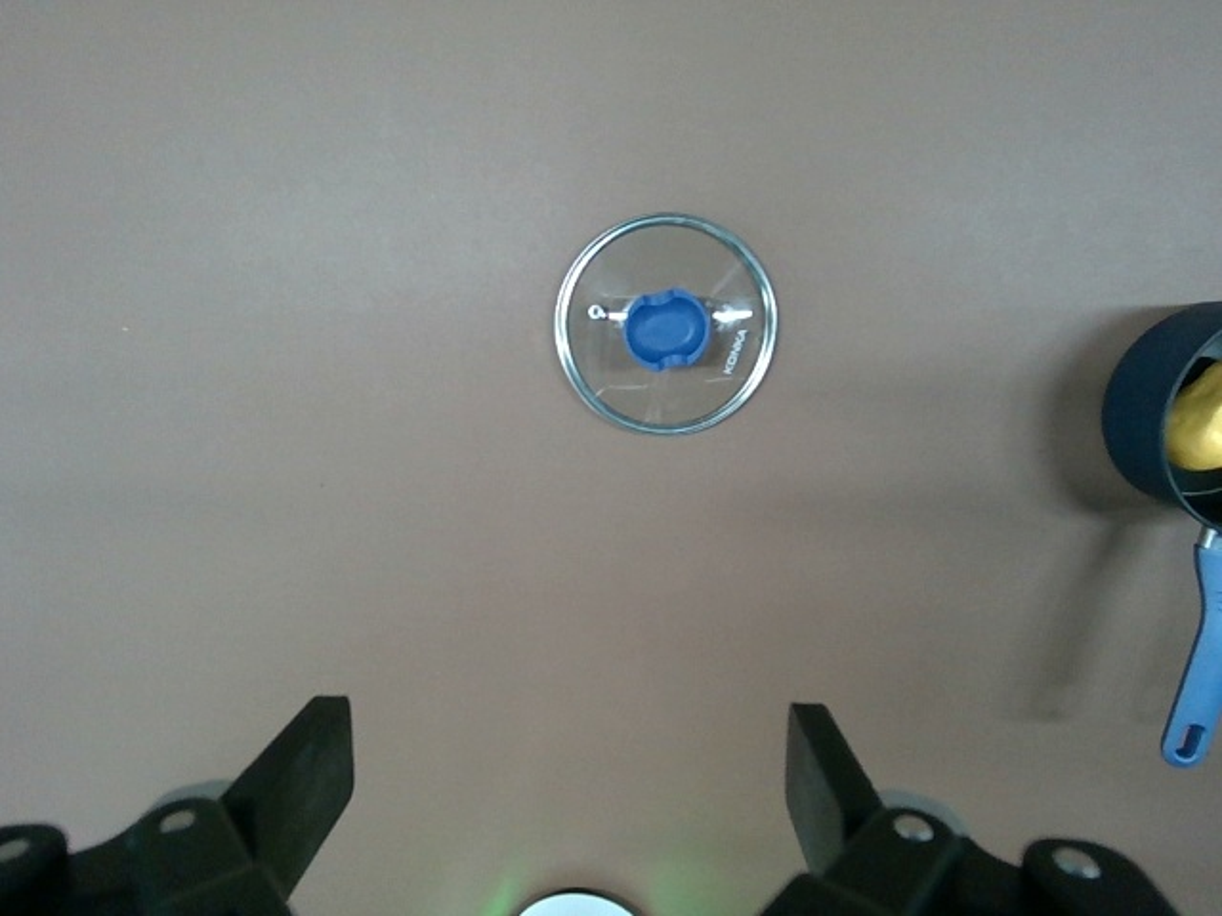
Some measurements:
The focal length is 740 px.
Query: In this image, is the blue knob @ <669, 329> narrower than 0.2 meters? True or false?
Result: true
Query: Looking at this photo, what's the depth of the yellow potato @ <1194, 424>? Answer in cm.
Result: 51.9
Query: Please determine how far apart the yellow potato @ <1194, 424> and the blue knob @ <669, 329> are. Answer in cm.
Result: 37.8
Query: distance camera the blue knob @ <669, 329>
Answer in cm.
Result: 53.8
